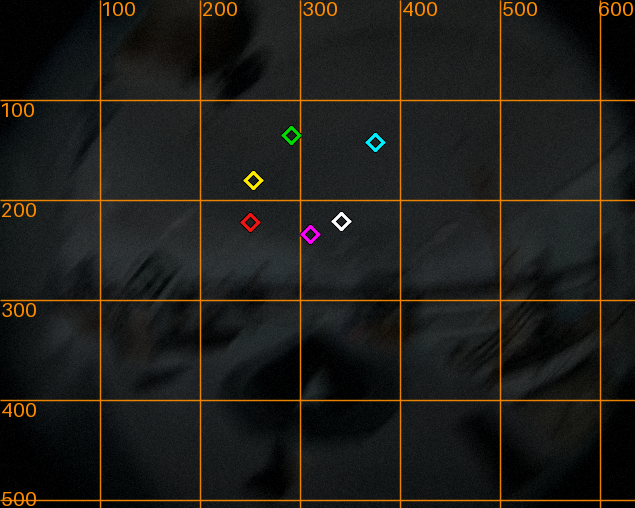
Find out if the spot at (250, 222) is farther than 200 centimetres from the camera Yes.
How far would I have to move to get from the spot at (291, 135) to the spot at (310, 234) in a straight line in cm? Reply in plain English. Straight line: 337 centimetres.
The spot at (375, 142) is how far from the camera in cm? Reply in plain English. It's roughly 248 centimetres from the lens.
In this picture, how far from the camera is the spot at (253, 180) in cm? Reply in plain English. Around 305 centimetres.
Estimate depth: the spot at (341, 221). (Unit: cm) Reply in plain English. Roughly 572 centimetres from the viewpoint.
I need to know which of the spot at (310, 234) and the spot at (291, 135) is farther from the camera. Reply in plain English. The spot at (310, 234).
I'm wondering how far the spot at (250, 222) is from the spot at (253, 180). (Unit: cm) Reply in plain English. Looks like 99 centimetres.
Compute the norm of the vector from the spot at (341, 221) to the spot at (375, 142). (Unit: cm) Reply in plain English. Close to 339 centimetres.
